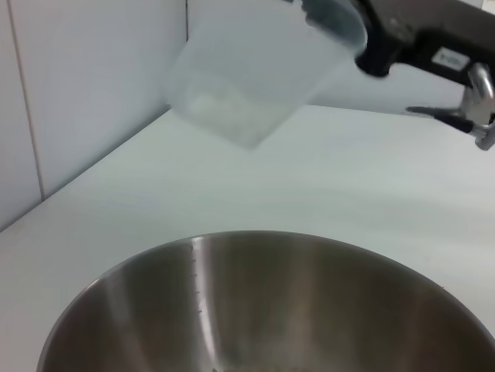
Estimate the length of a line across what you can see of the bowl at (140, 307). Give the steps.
Real span ≈ 22.1 cm
Edge pixels: (49, 335), (491, 335)
Span in pixels = 491 − 49 = 442 px
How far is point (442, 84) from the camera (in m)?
0.781
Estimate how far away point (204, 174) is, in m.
0.651
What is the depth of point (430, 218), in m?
0.553
